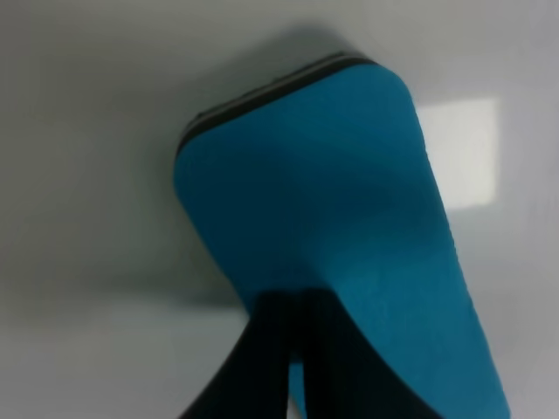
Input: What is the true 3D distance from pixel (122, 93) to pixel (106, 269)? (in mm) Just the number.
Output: 44
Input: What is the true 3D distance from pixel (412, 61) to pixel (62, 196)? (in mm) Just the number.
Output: 86
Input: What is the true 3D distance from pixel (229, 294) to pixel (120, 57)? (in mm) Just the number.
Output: 64
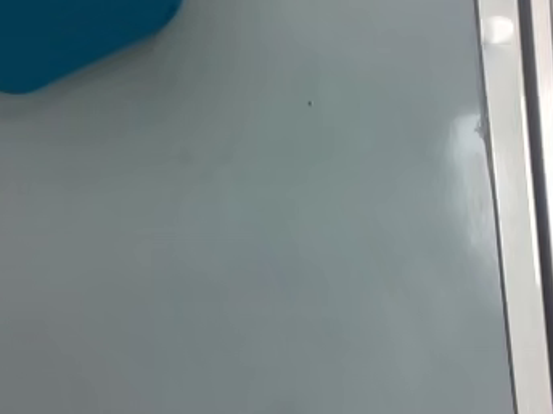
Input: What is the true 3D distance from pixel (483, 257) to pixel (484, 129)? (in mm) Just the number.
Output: 35
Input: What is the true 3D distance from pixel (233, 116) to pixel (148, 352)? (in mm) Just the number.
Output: 68
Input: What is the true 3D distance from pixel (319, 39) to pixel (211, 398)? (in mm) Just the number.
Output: 102
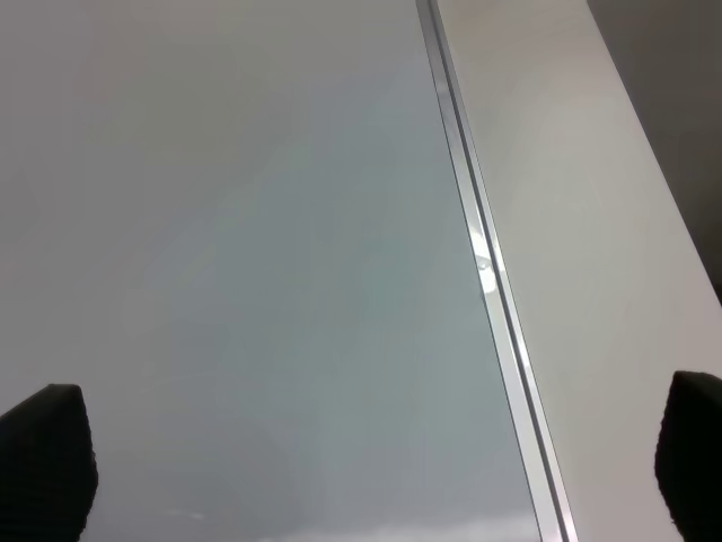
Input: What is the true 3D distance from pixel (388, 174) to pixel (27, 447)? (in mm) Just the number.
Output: 419
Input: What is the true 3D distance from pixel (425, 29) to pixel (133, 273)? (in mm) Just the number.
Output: 324
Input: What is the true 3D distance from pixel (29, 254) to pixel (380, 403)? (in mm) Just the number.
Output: 253
